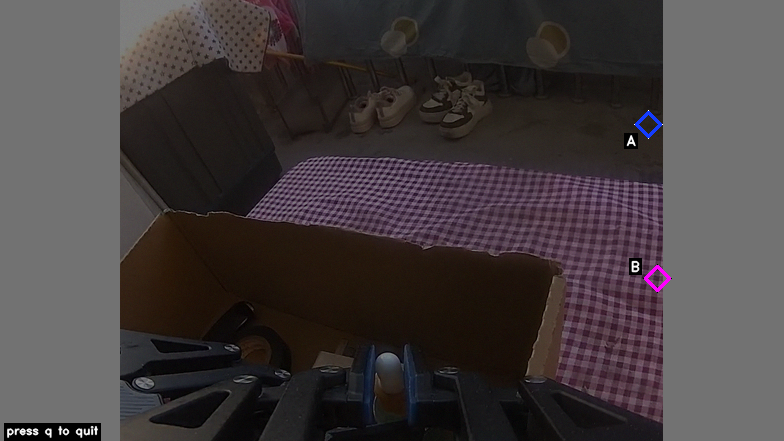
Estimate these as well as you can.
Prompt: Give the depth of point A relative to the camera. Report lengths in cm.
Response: 107.7

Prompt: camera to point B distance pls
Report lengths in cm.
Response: 23.5

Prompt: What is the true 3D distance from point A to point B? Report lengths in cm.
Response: 112.3

